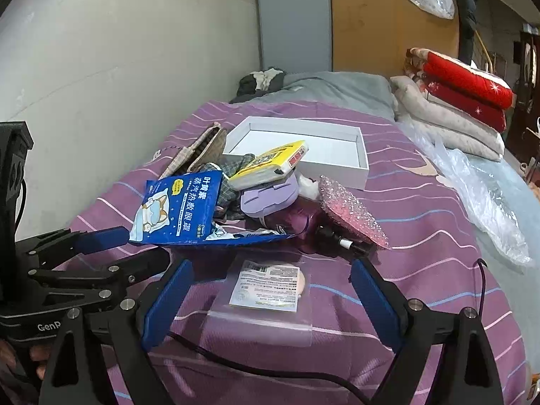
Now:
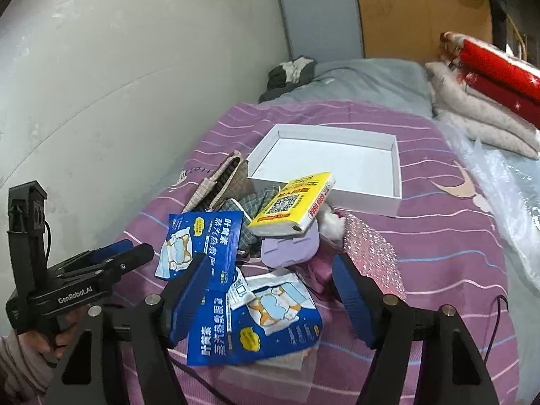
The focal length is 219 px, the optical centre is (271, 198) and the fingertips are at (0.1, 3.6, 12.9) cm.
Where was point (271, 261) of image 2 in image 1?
[251, 209]
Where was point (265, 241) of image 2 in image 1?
[245, 193]
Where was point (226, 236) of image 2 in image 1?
[205, 192]
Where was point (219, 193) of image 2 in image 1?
[198, 158]
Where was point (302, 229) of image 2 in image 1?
[284, 172]
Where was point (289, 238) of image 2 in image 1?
[269, 186]
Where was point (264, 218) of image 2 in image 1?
[245, 170]
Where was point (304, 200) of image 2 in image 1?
[283, 154]
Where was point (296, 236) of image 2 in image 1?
[277, 182]
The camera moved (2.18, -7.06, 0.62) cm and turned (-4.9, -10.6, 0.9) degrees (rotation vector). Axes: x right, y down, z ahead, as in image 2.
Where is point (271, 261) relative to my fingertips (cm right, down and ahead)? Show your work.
Same point in image 1: (251, 209)
Lens distortion: small
Without the rotation = (251, 209) rotated by (4.9, 10.6, -0.9) degrees = (292, 190)
Parallax in y = 190 - 261 = -71 px
Pixels from centre = 190 - 198 = -8 px
Depth = (focal length * move down - pixels from centre * move ahead) / parallax = (219 * (-7.06) - (-8) * 0.62) / (-71) = (-1546.14 - (-4.96)) / (-71) = -1541.18 / (-71) = 21.7 cm
Right of the camera ~ 0.0 cm
Down from the camera ~ 6.5 cm
Offset = (right, down, depth) - fingertips = (0.0, 6.5, 21.7) - (0.1, 3.6, 12.9) = (-0.1, 2.9, 8.8) cm
Would closing now pinch that exact spot? no
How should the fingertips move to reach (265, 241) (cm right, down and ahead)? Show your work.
Same point in image 1: (245, 193)
Lens distortion: small
Without the rotation = (245, 193) rotated by (4.9, 10.6, -0.9) degrees = (285, 174)
Parallax in y = 174 - 241 = -67 px
Pixels from centre = 174 - 198 = -24 px
Depth = (focal length * move down - pixels from centre * move ahead) / parallax = (219 * (-7.06) - (-24) * 0.62) / (-67) = (-1546.14 - (-14.88)) / (-67) = -1531.26 / (-67) = 22.9 cm
Right of the camera = (x - centre x) * depth / focal length = (265 - 271) * 22.9 / 219 = -0.6 cm
Down from the camera = (y - centre y) * depth / focal length = (241 - 198) * 22.9 / 219 = 4.5 cm
Offset = (right, down, depth) - fingertips = (-0.6, 4.5, 22.9) - (0.1, 3.6, 12.9) = (-0.7, 0.9, 10.0) cm
Would closing now pinch that exact spot? no
